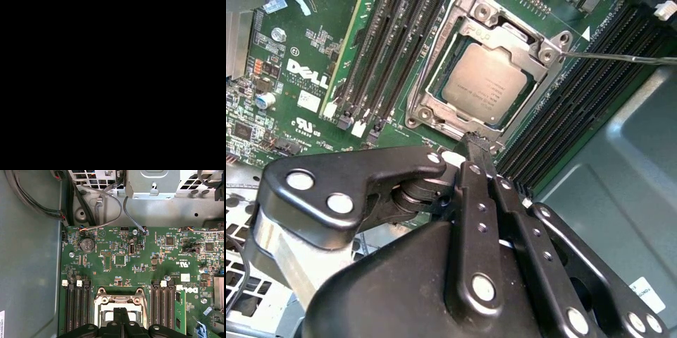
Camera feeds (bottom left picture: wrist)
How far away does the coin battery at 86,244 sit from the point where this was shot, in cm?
The depth is 20 centimetres.
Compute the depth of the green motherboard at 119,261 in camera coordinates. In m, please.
It's about 0.21 metres away.
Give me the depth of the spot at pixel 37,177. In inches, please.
6 inches from the camera.
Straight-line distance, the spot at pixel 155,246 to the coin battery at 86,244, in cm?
They're about 10 centimetres apart.
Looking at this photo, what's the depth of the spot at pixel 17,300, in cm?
I'd say 12 centimetres.
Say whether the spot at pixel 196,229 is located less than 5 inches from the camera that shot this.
no
